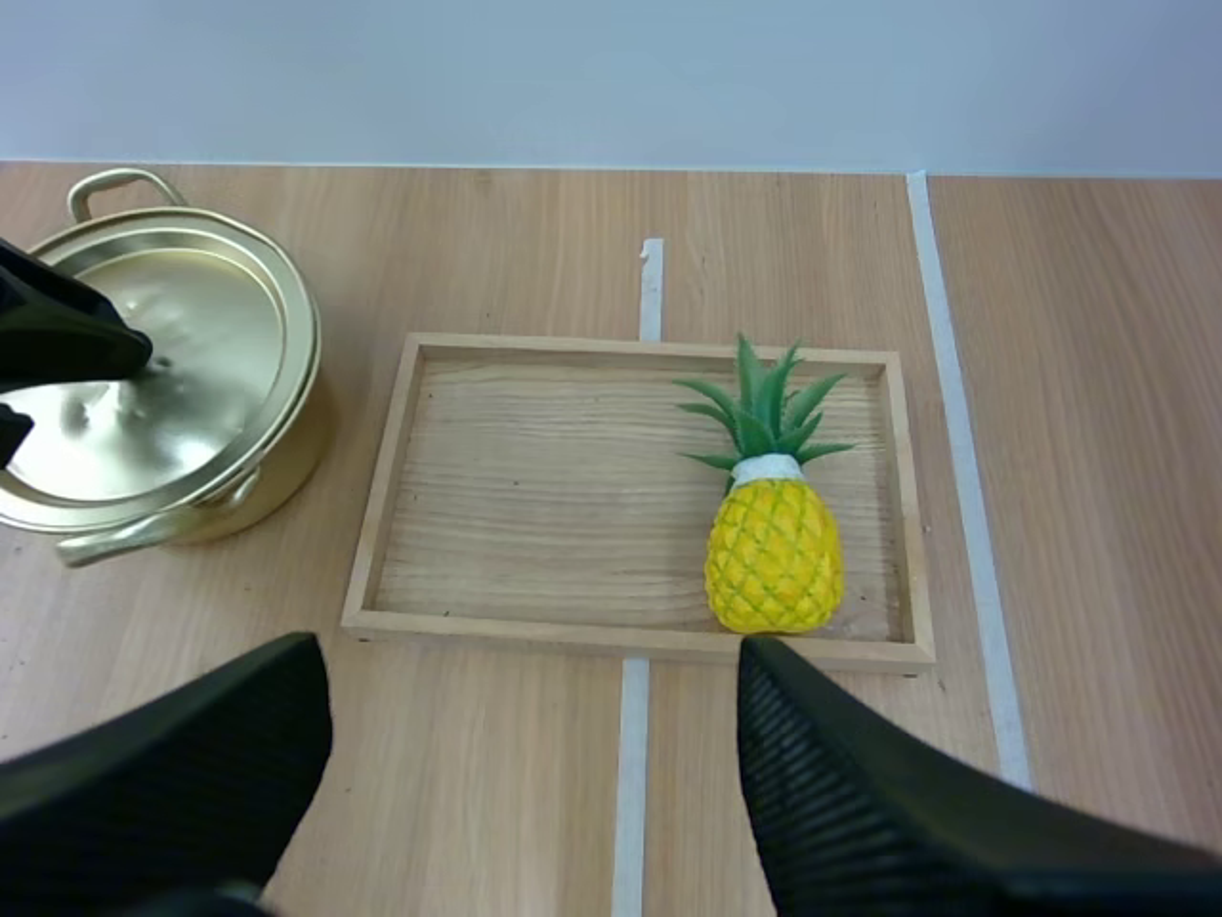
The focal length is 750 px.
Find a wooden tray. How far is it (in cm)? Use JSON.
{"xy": [541, 514], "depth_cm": 36.6}
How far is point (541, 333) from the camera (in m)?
0.422
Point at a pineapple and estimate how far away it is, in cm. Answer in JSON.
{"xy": [774, 564], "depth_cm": 29.2}
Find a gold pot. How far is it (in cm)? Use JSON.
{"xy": [180, 453], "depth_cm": 31.6}
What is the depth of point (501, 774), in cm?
32.3
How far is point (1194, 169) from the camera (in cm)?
44.7
